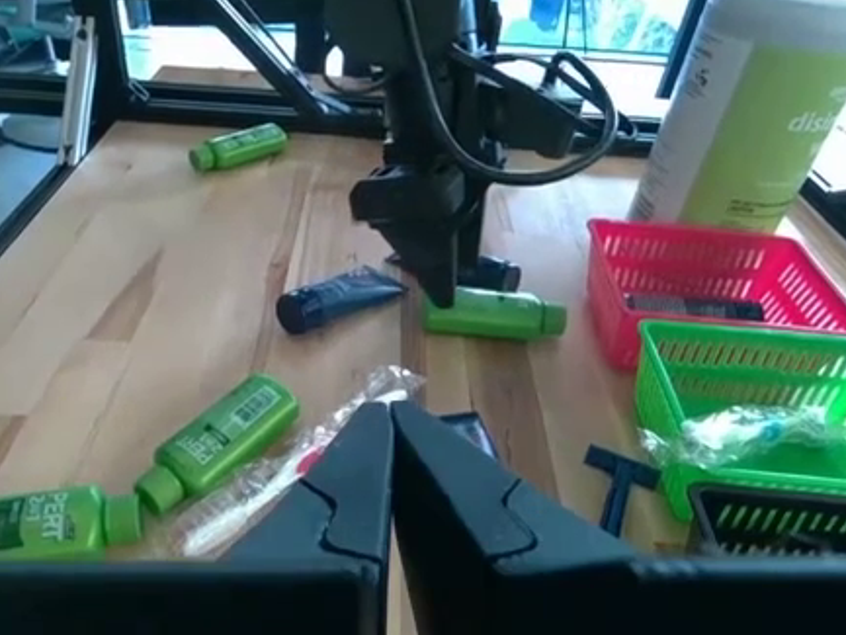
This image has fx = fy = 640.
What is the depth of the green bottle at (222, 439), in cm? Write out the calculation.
Physical size ≈ 9.7 cm
Endpoints: (143, 501), (286, 390)
Size in the image = √((286 − 143)² + (501 − 390)²) = 181 px
Depth = focal length × physical size / size in the image = 640 × 9.7 / 181 = 34.3 cm
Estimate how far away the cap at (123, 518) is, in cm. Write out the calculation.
Physical size ≈ 2.2 cm
Endpoints: (123, 495), (123, 544)
Size in the image = 544 − 495 = 49 px
Depth = focal length × physical size / size in the image = 640 × 2.2 / 49 = 28.7 cm
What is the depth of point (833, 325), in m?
0.400
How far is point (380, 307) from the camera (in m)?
0.465
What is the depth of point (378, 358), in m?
0.423
